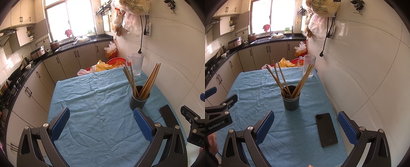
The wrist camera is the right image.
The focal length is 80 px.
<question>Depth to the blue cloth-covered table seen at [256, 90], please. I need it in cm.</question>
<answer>43.5 cm</answer>
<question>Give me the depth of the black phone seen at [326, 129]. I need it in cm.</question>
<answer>31.2 cm</answer>
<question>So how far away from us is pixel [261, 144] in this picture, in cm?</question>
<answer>23.2 cm</answer>
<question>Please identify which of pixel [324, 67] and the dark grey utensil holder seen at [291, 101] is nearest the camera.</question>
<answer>the dark grey utensil holder seen at [291, 101]</answer>
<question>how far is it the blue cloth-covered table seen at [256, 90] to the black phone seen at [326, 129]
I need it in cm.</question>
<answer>46.3 cm</answer>
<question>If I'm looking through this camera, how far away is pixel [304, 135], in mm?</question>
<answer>296 mm</answer>
